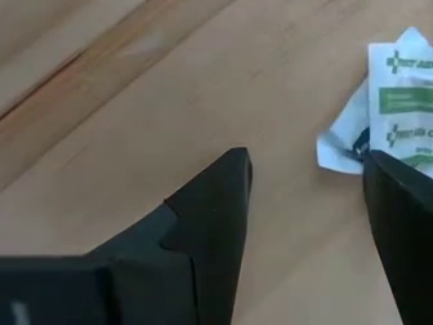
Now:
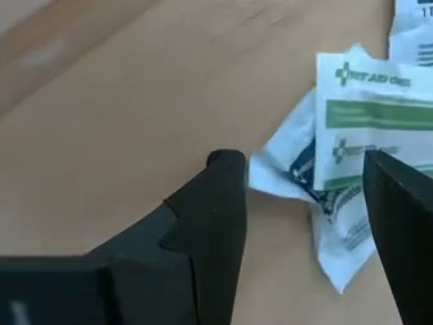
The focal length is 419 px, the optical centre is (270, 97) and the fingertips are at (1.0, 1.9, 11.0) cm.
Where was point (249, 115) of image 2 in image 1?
[317, 97]
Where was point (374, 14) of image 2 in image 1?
out of view
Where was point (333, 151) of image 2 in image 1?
[386, 135]
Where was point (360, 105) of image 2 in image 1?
[409, 90]
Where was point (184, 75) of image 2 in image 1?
[263, 60]
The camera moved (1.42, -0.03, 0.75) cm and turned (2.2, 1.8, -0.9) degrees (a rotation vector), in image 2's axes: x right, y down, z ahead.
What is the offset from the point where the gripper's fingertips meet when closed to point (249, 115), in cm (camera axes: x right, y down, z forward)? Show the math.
Same point in image 1: (317, 97)
Lens distortion: small
Without the rotation = (317, 97) rotated by (-2.2, -1.8, 0.9) degrees = (304, 114)
Disparity in x = 304 - 249 = 55 px
Pixels from centre = 304 - 270 = 34 px
Depth = (focal length × move right - pixels from centre × move ahead) / disparity = (419 × 1.42 - 34 × 0.75) / 55 = (594.98 - 25.5) / 55 = 569.48 / 55 = 10.4 cm
Right of the camera = (x - centre x) × depth / focal length = (249 - 270) × 10.4 / 419 = -0.5 cm
Down from the camera = (y - centre y) × depth / focal length = (115 - 97) × 10.4 / 419 = 0.4 cm
Offset = (right, down, depth) - fingertips = (-0.5, 0.4, 10.4) - (1.0, 1.9, 11.0) = (-1.5, -1.5, -0.6) cm
Between the fingers? maybe
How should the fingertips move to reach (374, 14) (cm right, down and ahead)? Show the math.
Same point in image 1: out of view, so can't triangulate
Depth ≈ 10.6 cm
Right of the camera = (x - centre x) × depth / focal length = (374 - 270) × 10.6 / 419 = 2.6 cm
Down from the camera = (y - centre y) × depth / focal length = (14 - 97) × 10.6 / 419 = -2.1 cm
Offset = (right, down, depth) - fingertips = (2.6, -2.1, 10.6) - (1.0, 1.9, 11.0) = (1.6, -4.0, -0.4) cm
Between the fingers? no
